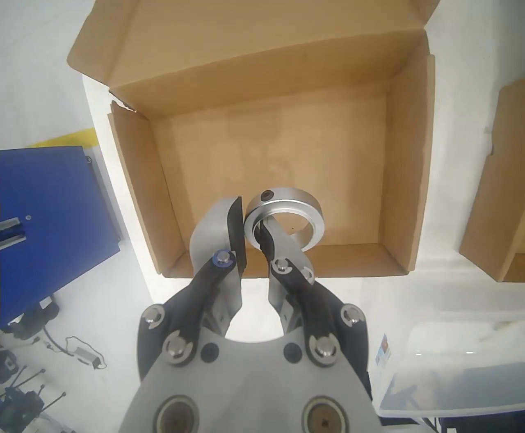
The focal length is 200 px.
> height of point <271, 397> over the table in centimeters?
23.8
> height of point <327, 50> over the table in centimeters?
5.4
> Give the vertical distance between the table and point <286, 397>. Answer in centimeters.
23.7
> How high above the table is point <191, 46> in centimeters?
5.2
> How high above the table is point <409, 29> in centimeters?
6.5
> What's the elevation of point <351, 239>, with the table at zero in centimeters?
0.0
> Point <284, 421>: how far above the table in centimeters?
24.2
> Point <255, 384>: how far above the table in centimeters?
23.6
